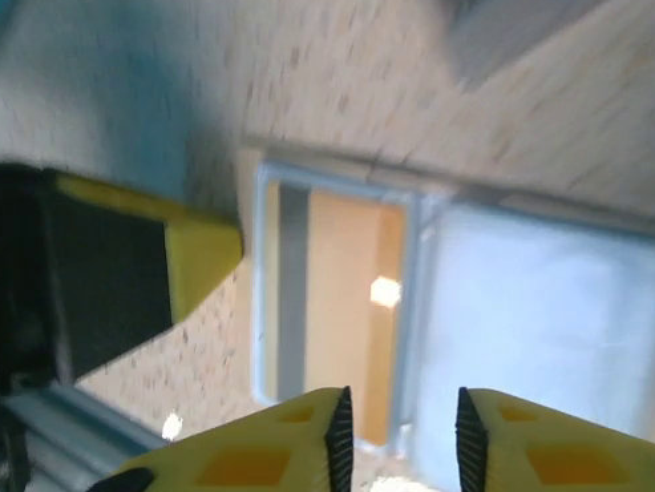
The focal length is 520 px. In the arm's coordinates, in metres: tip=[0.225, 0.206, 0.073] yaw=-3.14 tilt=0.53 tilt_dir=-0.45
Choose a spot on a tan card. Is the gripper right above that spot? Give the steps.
Tan card: at (344, 297)
Where the gripper would land: (515, 289)
Offset right in the image ~ -0.059 m
Offset up in the image ~ -0.013 m
Image right, in the arm's axes = (cos(yaw), sin(yaw)) = (cos(-3.14), sin(-3.14)) = (-1.000, -0.002)
Image up, in the arm's axes = (-sin(yaw), cos(yaw)) = (0.002, -1.000)
Move = offset right * image right + offset up * image up = -0.059 * (-1.000, -0.002) + (-0.013) * (0.002, -1.000) = (0.059, 0.013) m
Target = tip + move = (0.225, 0.206) + (0.059, 0.013) = (0.284, 0.219) m
Distance to move = sqrt(0.059**2 + 0.013**2) = 0.060 m
Lined up (within 0.02 m)? 0.060 >= 0.02, so no
